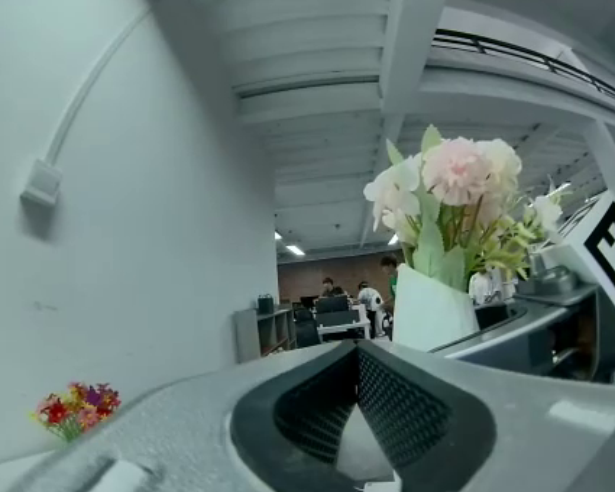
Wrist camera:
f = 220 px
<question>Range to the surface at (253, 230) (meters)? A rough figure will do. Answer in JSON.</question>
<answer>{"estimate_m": 1.8}</answer>
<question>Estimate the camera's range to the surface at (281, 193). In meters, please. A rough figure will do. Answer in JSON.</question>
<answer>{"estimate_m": 3.1}</answer>
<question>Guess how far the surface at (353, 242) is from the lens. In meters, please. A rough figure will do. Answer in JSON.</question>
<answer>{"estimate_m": 4.3}</answer>
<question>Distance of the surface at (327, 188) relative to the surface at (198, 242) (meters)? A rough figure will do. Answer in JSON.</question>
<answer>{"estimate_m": 2.3}</answer>
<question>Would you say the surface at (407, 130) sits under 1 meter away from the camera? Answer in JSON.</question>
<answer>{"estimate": false}</answer>
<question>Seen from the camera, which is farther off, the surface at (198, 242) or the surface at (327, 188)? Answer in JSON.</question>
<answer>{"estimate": "surface at (327, 188)"}</answer>
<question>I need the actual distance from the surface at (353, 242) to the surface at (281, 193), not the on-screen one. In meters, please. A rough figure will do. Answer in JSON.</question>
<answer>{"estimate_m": 1.9}</answer>
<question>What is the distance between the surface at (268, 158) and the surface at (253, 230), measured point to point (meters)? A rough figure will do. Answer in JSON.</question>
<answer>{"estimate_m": 0.9}</answer>
